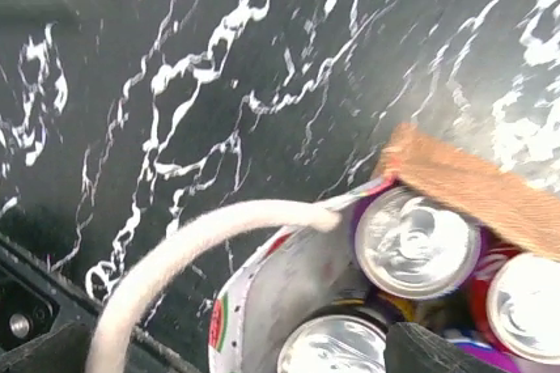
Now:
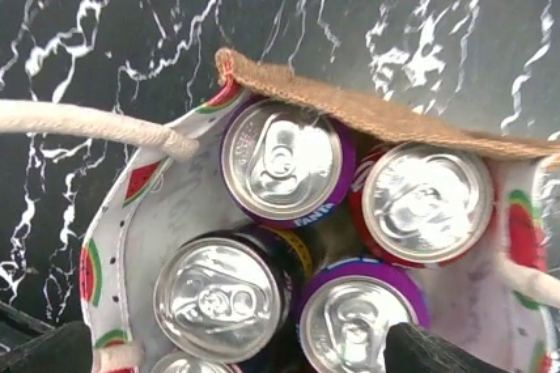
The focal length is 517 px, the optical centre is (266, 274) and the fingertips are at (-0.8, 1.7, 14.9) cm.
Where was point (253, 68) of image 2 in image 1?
[414, 167]
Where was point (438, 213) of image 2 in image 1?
out of view
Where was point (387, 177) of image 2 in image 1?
[518, 275]
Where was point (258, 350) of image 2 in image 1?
out of view
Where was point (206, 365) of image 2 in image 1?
out of view
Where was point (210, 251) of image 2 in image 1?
[339, 326]
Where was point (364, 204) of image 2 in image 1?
[489, 296]
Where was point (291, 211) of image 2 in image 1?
[414, 289]
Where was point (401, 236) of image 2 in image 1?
[520, 332]
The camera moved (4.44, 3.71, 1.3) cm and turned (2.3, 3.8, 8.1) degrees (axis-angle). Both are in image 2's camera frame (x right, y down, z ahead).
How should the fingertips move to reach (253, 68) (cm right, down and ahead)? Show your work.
In image 1: (414, 167)
Lens distortion: small
With the camera's turn undone = (414, 167) rotated by (-2.3, -3.8, -8.1) degrees = (362, 173)
Shift in x = 362 - 253 = 109 px
Pixels from centre = 362 - 266 = 96 px
Depth = (focal length · move right - pixels from centre · move ahead) / shift = (517 · 4.44 - 96 · 1.3) / 109 = (2295.48 - 124.8) / 109 = 2170.68 / 109 = 19.9 cm
Right of the camera = (x - centre x) · depth / focal length = (253 - 266) · 19.9 / 517 = -0.5 cm
Down from the camera = (y - centre y) · depth / focal length = (68 - 274) · 19.9 / 517 = -7.9 cm
Offset = (right, down, depth) - fingertips = (-0.5, -7.9, 19.9) - (-0.8, 1.7, 14.9) = (0.3, -9.6, 5.0) cm
Between the fingers? no
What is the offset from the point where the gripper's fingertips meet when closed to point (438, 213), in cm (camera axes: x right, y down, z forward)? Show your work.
In image 1: out of view, so can't triangulate
Depth ≈ 22.0 cm
Right of the camera = (x - centre x) · depth / focal length = (438 - 266) · 22.0 / 517 = 7.3 cm
Down from the camera = (y - centre y) · depth / focal length = (213 - 274) · 22.0 / 517 = -2.6 cm
Offset = (right, down, depth) - fingertips = (7.3, -2.6, 22.0) - (-0.8, 1.7, 14.9) = (8.1, -4.3, 7.1) cm
Between the fingers? no
